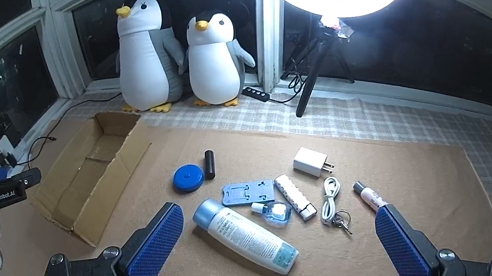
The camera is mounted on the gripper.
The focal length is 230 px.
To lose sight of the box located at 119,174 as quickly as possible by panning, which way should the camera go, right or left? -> right
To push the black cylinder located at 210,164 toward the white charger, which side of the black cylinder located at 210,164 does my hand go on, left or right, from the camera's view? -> left
